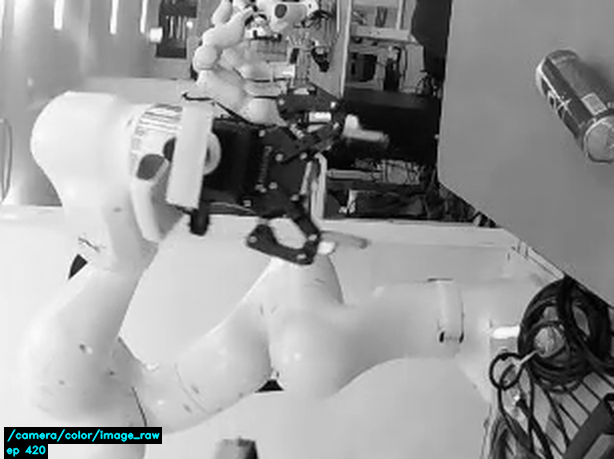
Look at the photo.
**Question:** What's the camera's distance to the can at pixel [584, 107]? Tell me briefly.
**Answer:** Approximately 0.59 metres.

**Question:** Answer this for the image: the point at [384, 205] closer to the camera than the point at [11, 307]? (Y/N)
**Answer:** N

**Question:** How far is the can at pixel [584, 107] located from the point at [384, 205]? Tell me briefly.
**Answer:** 3.18 metres or so.

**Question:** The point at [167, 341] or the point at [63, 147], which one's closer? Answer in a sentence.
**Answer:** The point at [63, 147] is closer to the camera.

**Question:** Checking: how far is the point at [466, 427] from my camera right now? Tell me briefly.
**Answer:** Approximately 2.16 metres.

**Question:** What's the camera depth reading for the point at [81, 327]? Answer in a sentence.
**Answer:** The point at [81, 327] sits about 0.82 metres away.

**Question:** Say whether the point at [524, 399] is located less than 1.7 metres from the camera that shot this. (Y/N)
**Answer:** Y

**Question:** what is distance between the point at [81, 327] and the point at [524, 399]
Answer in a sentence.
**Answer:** That's roughly 0.58 metres.

